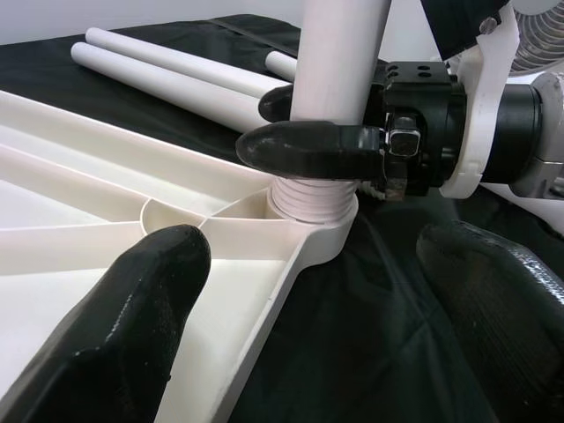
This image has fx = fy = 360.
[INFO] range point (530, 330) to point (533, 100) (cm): 12.3
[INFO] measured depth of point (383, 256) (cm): 22.8
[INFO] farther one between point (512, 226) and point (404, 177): point (512, 226)
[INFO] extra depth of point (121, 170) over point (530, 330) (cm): 17.9
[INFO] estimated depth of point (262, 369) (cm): 16.3
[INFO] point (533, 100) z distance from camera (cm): 14.6
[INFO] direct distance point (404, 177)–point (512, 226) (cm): 16.2
